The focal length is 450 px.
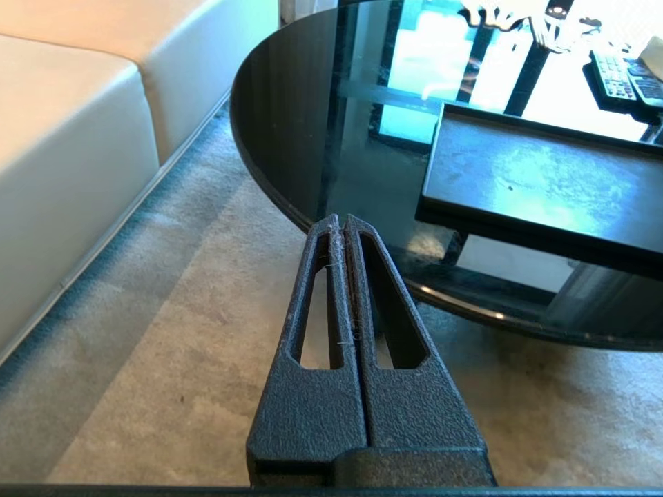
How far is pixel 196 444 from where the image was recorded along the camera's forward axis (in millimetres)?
764

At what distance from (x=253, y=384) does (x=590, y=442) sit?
63.0cm

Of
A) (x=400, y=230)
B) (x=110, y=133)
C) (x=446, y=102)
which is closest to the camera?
(x=400, y=230)

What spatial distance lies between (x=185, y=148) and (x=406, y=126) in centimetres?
69.9

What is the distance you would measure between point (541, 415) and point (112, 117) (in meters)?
0.99

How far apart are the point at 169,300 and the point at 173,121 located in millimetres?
434

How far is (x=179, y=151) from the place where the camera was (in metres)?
1.16

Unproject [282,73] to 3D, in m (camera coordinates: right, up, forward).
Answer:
(-0.089, 0.308, 0.797)

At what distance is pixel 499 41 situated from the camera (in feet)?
3.20

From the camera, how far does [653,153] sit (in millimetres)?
691

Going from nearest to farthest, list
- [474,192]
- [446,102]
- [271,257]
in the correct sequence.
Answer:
1. [474,192]
2. [446,102]
3. [271,257]

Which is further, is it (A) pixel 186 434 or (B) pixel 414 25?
(B) pixel 414 25

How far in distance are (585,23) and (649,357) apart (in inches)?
29.84

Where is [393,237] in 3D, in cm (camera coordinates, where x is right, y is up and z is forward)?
(7.1, 1.1, 53.3)

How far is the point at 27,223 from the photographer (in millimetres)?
668

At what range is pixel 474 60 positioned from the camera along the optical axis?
90.1 centimetres

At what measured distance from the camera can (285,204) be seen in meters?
0.56

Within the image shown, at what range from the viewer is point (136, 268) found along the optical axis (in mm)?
1039

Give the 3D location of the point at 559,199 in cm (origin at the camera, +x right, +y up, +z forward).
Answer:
(29.4, 6.3, 60.3)

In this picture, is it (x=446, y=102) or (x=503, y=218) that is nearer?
(x=503, y=218)

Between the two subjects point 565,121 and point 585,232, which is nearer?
point 585,232

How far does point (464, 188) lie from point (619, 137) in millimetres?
332

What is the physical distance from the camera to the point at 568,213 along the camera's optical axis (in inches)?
23.02
